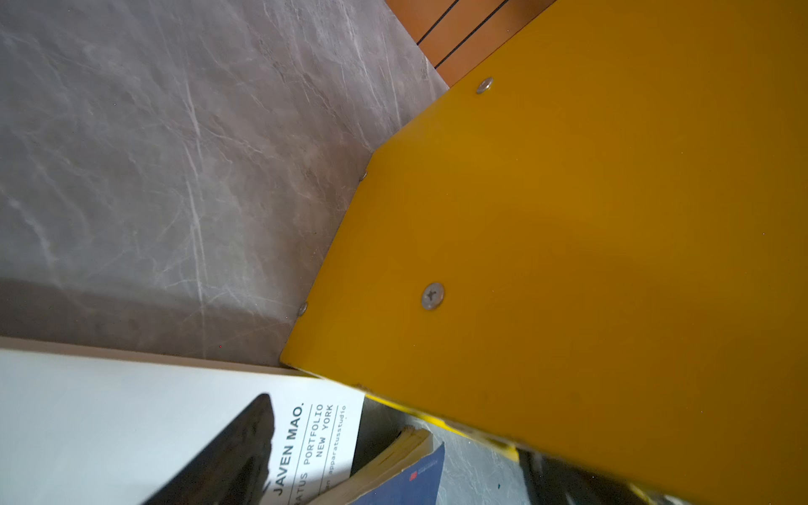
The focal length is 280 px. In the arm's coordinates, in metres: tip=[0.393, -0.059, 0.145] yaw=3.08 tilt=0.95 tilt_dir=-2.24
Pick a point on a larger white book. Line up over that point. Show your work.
Larger white book: at (107, 418)
Spot straight below the gripper: (391, 411)
Gap right in the picture ≈ -0.075 m
Gap up in the picture ≈ -0.009 m
Picture right, in the arm's axes = (cos(yaw), sin(yaw)) = (cos(3.08), sin(3.08)) = (-0.998, 0.062)
Picture up, in the arm's axes = (-sin(yaw), cos(yaw)) = (-0.062, -0.998)
Move = gap right × picture right + gap up × picture up = -0.075 × (-0.998, 0.062) + (-0.009) × (-0.062, -0.998) = (0.075, 0.004) m
Target = tip + move = (0.393, -0.059) + (0.075, 0.004) = (0.468, -0.055) m
Distance to move = √(0.075² + 0.004²) = 0.075 m
Lined up before the move (within 0.02 m)? 0.075 ≥ 0.02, so no
